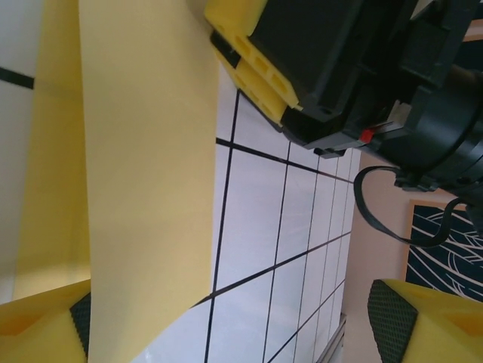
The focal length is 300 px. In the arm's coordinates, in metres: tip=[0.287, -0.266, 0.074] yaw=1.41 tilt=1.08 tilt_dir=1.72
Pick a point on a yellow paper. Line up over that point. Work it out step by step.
Yellow paper: pixel (149, 67)
Going straight down, the gripper lands at: (114, 252)
Gap right in the picture ≈ 0.027 m
Gap up in the picture ≈ 0.077 m
Picture right, in the arm's axes = (cos(yaw), sin(yaw)) = (cos(1.41), sin(1.41)) = (0.160, 0.987)
Picture up, in the arm's axes = (-sin(yaw), cos(yaw)) = (-0.987, 0.160)
Move = gap right * picture right + gap up * picture up = 0.027 * (0.160, 0.987) + 0.077 * (-0.987, 0.160) = (-0.072, 0.039) m
Target = tip + move = (0.287, -0.266) + (-0.072, 0.039) = (0.215, -0.227) m
Distance to move = sqrt((-0.072)^2 + 0.039^2) = 0.082 m
Already lined up (within 0.02 m)? 0.082 >= 0.02, so no
